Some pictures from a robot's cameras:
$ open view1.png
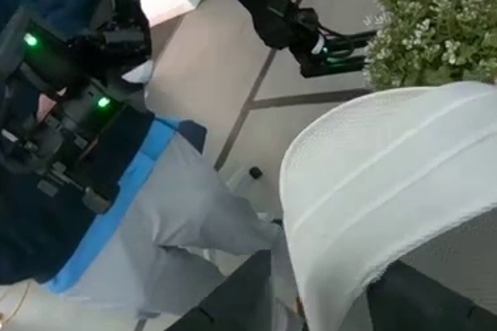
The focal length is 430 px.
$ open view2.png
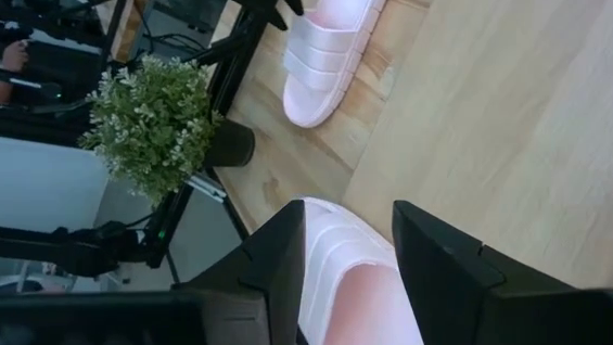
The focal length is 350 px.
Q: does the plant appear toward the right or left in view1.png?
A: Right.
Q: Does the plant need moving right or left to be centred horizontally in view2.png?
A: Right.
